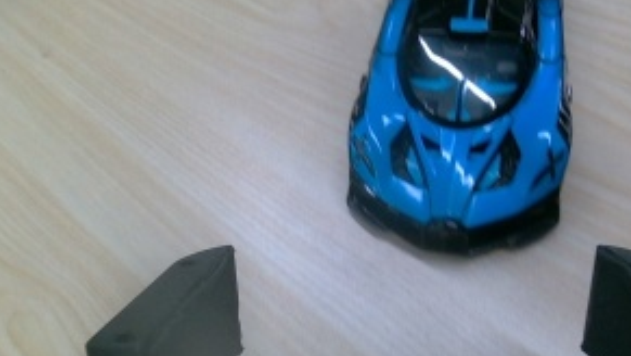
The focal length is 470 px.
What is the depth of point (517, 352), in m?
0.132
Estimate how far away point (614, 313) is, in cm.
8.6
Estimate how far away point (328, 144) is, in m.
0.175
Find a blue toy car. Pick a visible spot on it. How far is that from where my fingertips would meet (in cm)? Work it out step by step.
Where the fingertips would meet: at (409, 270), depth ~ 11.2 cm
Blue toy car: at (460, 118), depth ~ 14.4 cm
Ahead = object depth - fingertip depth = 14.4 - 11.2 = 3.2 cm
Right of the fingertips ~ 1.8 cm
Down from the fingertips ~ -4.4 cm
Total distance = sqrt(ahead**2 + right**2 + down**2) = sqrt(3.2**2 + 1.8**2 + (-4.4)**2) = 5.7 cm
